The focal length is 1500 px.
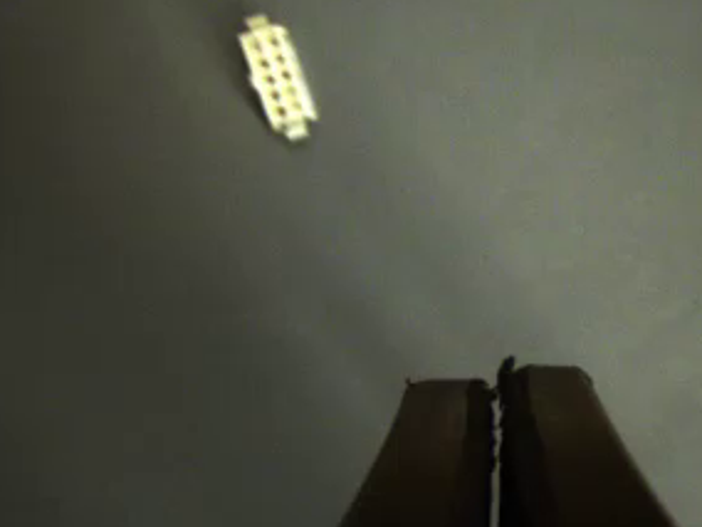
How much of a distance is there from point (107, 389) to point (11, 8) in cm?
8.4

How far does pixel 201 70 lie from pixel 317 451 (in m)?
0.088

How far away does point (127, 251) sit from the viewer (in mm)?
332

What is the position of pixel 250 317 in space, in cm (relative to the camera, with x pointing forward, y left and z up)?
(33.4, 2.2, -1.2)

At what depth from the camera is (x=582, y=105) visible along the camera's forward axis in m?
0.331

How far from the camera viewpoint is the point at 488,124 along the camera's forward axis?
0.331 metres

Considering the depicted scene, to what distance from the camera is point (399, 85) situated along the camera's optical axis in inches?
12.97

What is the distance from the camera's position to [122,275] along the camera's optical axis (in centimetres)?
33.3

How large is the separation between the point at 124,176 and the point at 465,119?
7.5 cm

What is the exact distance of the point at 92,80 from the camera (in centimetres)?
32.7

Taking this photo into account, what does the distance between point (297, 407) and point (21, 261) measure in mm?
67

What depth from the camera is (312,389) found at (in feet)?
1.105

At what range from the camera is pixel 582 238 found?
0.335 meters

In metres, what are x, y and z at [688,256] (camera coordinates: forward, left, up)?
(0.336, -0.077, 0.002)

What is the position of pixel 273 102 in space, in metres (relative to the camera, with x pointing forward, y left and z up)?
(0.328, 0.017, 0.035)

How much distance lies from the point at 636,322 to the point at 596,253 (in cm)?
1.9

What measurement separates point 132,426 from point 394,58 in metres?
0.099

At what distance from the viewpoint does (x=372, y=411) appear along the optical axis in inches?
13.31
